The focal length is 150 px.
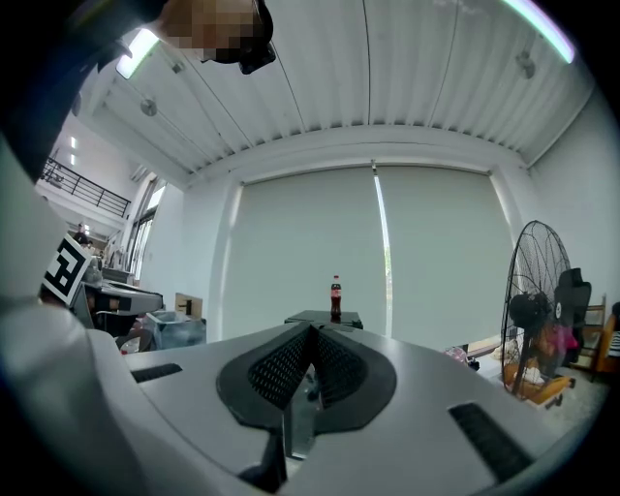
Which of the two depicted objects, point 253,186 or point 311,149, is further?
point 253,186

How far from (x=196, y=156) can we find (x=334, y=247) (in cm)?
244.6

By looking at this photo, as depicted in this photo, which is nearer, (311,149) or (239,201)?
(311,149)

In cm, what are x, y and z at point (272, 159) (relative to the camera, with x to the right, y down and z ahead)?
(-49.6, -113.8, 161.9)

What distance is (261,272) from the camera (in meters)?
1.462

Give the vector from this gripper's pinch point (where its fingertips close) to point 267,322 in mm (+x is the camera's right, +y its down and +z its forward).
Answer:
(-429, 648, 1208)

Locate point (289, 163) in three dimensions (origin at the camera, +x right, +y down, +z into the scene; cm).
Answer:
(-28.4, -106.2, 161.2)

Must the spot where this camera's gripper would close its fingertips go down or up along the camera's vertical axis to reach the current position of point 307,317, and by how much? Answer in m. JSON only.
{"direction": "down", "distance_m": 0.323}

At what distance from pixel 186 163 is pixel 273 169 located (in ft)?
5.296

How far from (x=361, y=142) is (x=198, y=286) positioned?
2.447 metres

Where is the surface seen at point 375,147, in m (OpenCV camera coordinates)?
(0.704, -1.153, 1.368)

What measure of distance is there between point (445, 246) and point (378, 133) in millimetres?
1405

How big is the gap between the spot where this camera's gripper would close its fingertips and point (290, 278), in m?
1.307

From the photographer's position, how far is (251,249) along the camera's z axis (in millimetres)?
1562

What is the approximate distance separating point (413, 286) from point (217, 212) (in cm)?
224.4

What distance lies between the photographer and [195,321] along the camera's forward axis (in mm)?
1117

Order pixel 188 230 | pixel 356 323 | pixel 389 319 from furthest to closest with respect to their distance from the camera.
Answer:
pixel 188 230 → pixel 389 319 → pixel 356 323

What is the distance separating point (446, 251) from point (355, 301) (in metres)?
1.004

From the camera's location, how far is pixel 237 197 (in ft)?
5.952

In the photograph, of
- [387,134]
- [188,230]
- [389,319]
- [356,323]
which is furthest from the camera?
[188,230]

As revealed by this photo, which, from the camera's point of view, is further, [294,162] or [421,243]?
[294,162]

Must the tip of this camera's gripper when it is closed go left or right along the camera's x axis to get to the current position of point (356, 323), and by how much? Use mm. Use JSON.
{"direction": "right", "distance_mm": 212}

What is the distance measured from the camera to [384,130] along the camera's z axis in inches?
50.67

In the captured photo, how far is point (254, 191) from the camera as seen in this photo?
70.66 inches

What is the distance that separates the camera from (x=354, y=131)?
1358mm

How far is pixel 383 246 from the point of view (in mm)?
1261

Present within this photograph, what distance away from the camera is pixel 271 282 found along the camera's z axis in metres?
1.409
